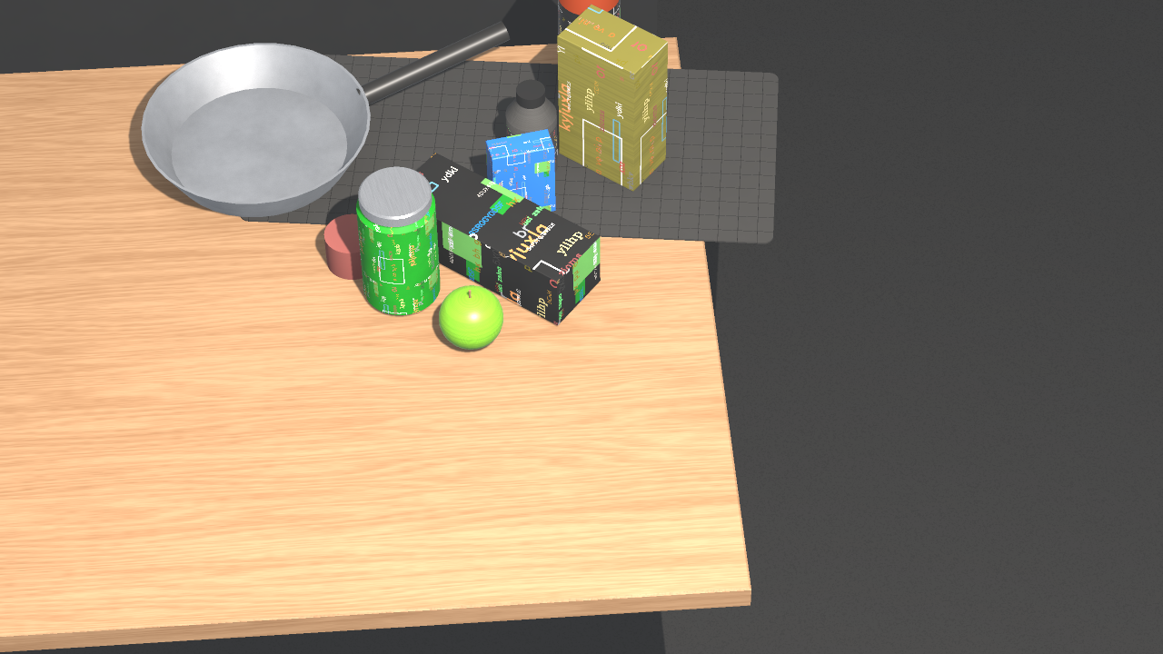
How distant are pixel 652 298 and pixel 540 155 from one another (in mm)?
185

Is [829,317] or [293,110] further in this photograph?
[829,317]

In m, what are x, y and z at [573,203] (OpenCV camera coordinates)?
(-0.008, -0.129, 3.154)

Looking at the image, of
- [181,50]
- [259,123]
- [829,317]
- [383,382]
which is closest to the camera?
[383,382]

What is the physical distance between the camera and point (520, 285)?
303.4 cm

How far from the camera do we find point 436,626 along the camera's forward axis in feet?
12.444

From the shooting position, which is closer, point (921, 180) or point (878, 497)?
point (878, 497)

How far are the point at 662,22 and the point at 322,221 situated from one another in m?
1.480

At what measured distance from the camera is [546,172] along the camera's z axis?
10.168ft

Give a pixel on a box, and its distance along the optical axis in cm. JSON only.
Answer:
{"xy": [511, 242], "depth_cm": 302.5}

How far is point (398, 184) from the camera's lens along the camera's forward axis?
9.757ft

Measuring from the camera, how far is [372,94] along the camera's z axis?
10.511 ft

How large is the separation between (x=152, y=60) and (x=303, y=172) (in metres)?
0.625

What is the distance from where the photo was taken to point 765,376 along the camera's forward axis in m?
4.062

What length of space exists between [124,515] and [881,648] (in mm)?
1216

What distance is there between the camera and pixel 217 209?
313.5 cm

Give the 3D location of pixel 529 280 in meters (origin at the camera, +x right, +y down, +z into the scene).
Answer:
(-0.052, -0.047, 3.018)

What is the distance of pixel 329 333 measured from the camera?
3.038 metres
